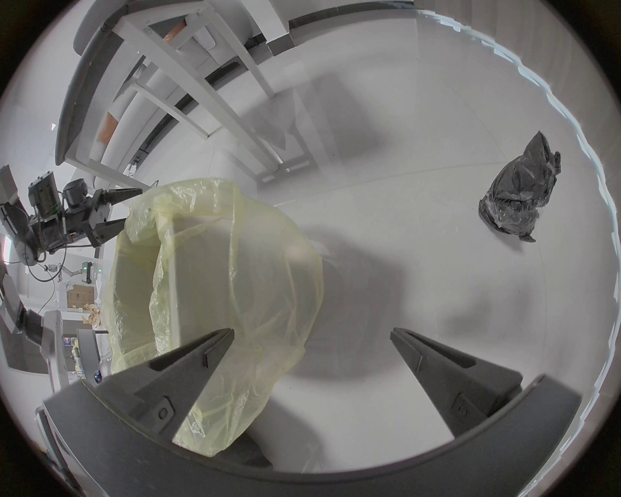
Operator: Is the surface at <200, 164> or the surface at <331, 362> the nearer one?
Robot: the surface at <331, 362>
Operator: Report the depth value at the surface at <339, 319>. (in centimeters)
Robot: 26.8cm
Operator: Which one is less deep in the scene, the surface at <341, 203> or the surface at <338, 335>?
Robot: the surface at <338, 335>
